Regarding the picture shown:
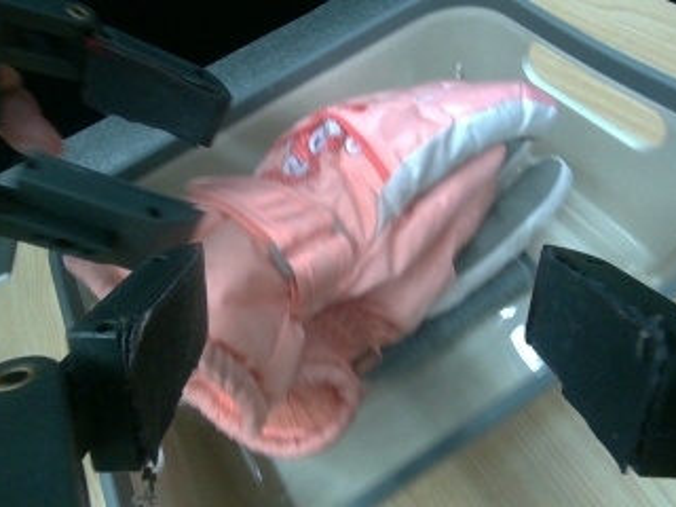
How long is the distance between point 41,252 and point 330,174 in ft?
0.916

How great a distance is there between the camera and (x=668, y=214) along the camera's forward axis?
221mm

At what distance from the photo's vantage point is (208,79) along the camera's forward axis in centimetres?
13.9

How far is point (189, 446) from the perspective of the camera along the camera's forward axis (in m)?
0.238

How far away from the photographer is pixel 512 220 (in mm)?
214

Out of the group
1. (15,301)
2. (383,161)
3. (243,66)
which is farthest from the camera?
(243,66)

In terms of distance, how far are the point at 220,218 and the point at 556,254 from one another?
9.2 cm

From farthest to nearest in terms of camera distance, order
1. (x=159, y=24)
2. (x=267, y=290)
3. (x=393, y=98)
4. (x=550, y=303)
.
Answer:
(x=159, y=24), (x=393, y=98), (x=267, y=290), (x=550, y=303)

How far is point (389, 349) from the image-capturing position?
24.3 centimetres

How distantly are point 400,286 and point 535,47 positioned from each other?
0.158 m

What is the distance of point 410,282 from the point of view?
179mm

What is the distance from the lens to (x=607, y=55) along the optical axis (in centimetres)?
20.7

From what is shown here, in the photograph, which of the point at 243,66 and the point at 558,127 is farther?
the point at 243,66

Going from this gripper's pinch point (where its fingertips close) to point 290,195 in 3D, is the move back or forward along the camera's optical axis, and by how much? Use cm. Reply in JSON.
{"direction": "forward", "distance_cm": 3.7}

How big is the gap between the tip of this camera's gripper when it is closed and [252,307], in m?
0.035

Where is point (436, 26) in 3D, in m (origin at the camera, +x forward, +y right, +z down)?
(0.266, 0.057, -0.131)

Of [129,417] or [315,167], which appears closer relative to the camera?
[129,417]

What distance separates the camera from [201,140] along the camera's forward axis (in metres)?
0.150

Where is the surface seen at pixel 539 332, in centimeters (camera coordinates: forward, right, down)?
(9.4, 4.1, 1.6)

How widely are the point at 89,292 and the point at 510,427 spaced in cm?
20.7

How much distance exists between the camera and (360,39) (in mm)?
253

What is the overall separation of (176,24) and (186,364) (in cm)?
130.7

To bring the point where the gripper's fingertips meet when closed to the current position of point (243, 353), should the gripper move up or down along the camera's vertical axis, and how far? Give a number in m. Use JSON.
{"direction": "down", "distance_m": 0.022}

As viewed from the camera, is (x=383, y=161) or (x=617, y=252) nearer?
(x=383, y=161)

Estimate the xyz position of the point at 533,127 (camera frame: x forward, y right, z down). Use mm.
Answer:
(191, 80, -52)

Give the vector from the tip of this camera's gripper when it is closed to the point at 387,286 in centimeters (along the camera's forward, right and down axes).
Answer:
(6.2, 1.4, 0.6)

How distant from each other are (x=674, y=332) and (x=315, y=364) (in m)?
0.115
